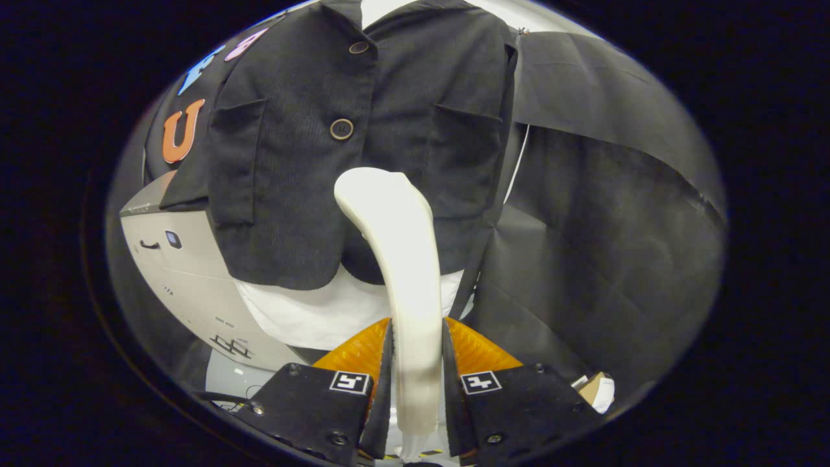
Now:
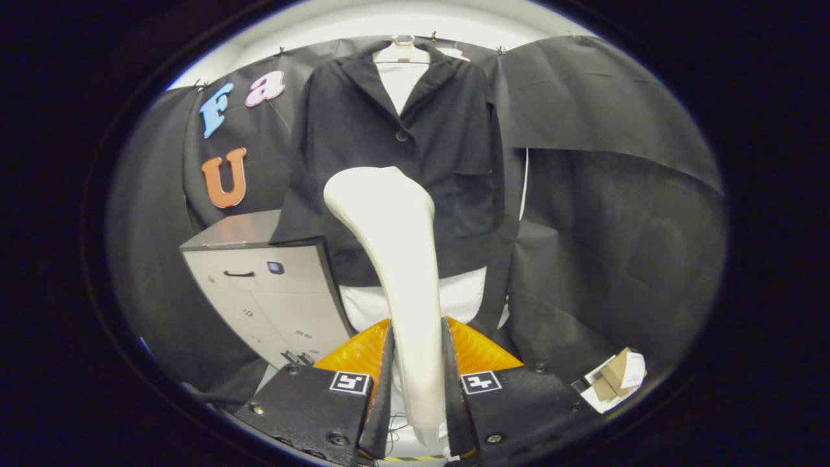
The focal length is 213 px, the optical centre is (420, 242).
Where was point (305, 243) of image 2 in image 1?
[190, 207]
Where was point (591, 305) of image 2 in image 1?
[569, 321]
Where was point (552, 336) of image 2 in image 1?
[515, 344]
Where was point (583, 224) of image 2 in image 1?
[582, 225]
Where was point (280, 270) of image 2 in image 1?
[177, 242]
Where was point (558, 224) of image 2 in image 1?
[548, 218]
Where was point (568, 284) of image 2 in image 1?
[546, 291]
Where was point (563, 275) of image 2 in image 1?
[542, 279]
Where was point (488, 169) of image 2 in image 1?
[496, 115]
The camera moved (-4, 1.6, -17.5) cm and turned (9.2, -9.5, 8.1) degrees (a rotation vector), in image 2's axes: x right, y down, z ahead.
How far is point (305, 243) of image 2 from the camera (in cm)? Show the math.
Same point in image 1: (190, 207)
Lens distortion: too large to triangulate
Depth by eye ~ 37.0 cm
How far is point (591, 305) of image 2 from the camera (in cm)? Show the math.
Same point in image 1: (569, 321)
Lens distortion: too large to triangulate
Depth by eye ~ 52.2 cm
